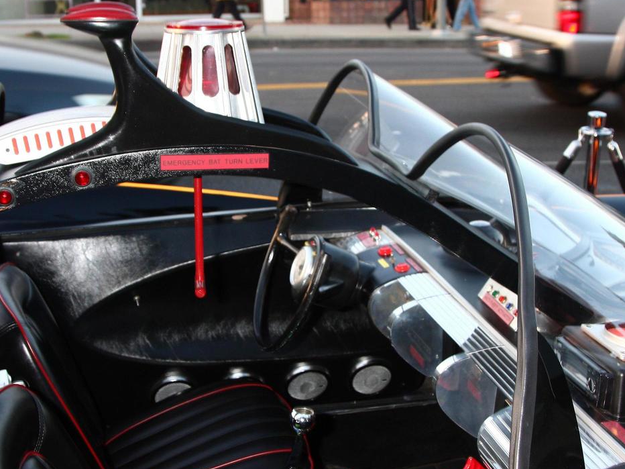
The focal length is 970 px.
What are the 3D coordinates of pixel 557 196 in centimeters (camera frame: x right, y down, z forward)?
(62, -10, 246)

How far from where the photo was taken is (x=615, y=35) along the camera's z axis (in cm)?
849

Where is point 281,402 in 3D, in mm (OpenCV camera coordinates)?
(-88, 477, 2749)

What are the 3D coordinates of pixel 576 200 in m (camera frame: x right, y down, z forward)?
(0.67, -0.09, 2.48)

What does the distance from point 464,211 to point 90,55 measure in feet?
12.6

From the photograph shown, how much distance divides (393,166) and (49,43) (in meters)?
4.03

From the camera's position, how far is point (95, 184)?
5.81ft

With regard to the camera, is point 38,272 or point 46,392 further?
point 38,272

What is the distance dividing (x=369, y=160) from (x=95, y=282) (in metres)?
0.95

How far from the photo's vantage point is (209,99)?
1977 mm

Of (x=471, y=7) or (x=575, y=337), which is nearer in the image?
(x=575, y=337)

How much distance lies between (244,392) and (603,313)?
111 centimetres

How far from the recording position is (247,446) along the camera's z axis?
2.53 meters

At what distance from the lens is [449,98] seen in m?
10.7

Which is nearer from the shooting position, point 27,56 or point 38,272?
point 38,272

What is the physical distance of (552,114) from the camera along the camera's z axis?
9.81 meters

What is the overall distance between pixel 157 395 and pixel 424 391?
83 cm

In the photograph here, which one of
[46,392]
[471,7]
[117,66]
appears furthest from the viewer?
[471,7]

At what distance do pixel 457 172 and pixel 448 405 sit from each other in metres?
0.85

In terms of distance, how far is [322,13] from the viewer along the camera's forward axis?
69.4 feet

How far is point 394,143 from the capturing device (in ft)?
9.52

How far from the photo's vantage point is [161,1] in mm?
21163

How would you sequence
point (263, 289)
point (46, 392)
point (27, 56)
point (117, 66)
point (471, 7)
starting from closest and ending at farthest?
point (117, 66)
point (46, 392)
point (263, 289)
point (27, 56)
point (471, 7)
